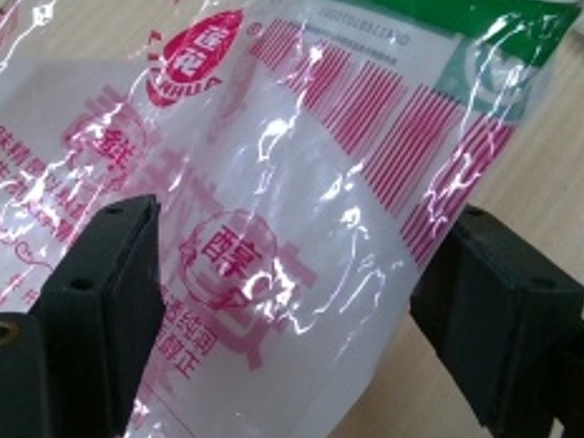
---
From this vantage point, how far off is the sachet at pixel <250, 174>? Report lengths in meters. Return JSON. {"answer_m": 0.106}
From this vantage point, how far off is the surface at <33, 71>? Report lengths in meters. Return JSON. {"answer_m": 0.118}
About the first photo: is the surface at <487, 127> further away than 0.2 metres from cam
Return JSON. {"answer": false}
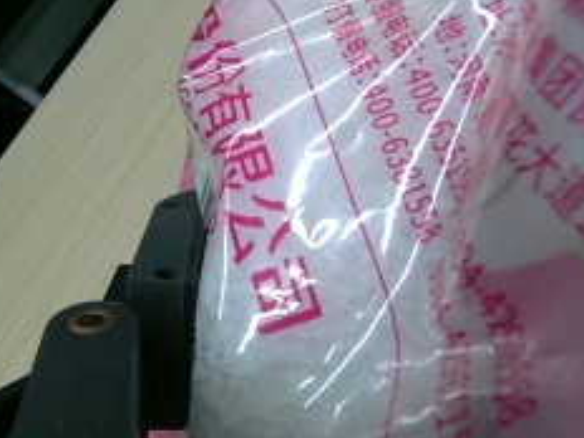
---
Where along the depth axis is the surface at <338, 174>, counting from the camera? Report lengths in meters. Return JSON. {"answer_m": 0.058}
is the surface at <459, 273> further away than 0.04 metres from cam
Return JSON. {"answer": true}
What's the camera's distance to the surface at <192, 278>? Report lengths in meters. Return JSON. {"answer_m": 0.065}
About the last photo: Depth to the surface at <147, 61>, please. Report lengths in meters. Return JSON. {"answer_m": 0.360}
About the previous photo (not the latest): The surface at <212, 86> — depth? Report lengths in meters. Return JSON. {"answer_m": 0.116}
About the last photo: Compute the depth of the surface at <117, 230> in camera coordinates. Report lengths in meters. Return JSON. {"answer_m": 0.284}
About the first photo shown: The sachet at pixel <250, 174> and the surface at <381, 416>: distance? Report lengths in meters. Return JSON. {"answer_m": 0.062}
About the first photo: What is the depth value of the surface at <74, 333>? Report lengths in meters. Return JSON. {"answer_m": 0.069}
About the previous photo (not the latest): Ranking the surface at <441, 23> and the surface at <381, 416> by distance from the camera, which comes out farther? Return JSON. {"answer": "surface at <381, 416>"}
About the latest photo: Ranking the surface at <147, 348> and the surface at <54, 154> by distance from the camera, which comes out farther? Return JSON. {"answer": "surface at <54, 154>"}
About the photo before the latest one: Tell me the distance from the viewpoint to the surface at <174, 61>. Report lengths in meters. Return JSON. {"answer_m": 0.123}
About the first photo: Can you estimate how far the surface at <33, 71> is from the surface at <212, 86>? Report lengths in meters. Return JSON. {"answer_m": 0.040}
